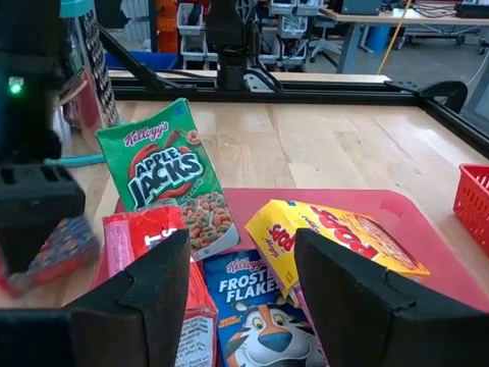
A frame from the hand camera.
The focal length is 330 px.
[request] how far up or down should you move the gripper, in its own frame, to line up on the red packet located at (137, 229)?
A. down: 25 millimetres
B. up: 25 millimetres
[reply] A. down: 25 millimetres
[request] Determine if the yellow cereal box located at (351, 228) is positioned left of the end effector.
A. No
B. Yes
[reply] A. No
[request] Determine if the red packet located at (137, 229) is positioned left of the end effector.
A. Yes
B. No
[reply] A. Yes
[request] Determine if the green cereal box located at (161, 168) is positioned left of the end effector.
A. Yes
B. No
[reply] A. Yes
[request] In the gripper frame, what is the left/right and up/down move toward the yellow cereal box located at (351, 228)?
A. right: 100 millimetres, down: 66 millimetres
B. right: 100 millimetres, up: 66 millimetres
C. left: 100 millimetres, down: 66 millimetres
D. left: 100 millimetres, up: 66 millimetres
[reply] A. right: 100 millimetres, down: 66 millimetres
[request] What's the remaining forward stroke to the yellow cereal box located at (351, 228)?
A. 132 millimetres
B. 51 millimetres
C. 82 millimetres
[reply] A. 132 millimetres
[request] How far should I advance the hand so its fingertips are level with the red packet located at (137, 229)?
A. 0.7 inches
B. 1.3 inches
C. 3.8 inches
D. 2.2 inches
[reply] D. 2.2 inches
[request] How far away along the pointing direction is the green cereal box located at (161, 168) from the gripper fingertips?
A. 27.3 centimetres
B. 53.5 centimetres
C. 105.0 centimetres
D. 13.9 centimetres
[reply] D. 13.9 centimetres
